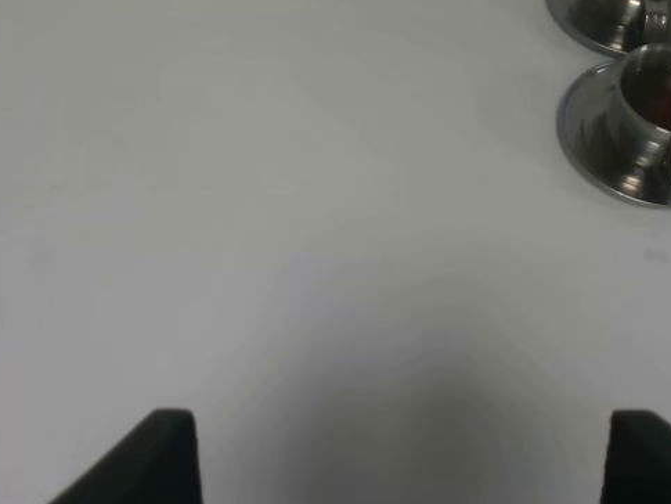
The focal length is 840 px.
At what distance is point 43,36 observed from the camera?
0.513m

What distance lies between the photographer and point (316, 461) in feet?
1.233

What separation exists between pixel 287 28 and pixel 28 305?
0.230 m

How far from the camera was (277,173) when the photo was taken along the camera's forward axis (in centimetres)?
46.3

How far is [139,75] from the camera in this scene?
0.499 metres

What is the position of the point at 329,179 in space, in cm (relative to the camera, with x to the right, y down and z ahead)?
(-0.3, -4.0, 46.2)

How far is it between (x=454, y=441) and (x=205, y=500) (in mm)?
294

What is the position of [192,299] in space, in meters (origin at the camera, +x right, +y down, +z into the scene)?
(-0.070, 0.023, 0.419)

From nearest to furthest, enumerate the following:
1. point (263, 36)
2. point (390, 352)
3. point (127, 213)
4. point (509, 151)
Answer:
1. point (390, 352)
2. point (127, 213)
3. point (509, 151)
4. point (263, 36)

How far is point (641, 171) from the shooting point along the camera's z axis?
45.0cm

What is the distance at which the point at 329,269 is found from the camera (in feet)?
1.412

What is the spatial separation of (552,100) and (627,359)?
172 millimetres

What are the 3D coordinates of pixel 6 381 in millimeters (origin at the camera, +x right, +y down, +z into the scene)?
(-148, 58, 393)

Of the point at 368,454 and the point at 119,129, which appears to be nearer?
the point at 368,454

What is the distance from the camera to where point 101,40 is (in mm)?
513

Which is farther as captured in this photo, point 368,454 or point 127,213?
point 127,213

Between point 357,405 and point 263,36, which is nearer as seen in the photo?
point 357,405

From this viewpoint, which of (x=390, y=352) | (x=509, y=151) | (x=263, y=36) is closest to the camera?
(x=390, y=352)

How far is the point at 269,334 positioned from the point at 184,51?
0.198m

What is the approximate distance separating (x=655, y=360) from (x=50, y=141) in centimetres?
33.8

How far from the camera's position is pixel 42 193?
1.480 ft

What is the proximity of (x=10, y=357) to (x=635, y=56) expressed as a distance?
0.352m

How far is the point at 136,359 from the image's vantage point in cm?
40.0
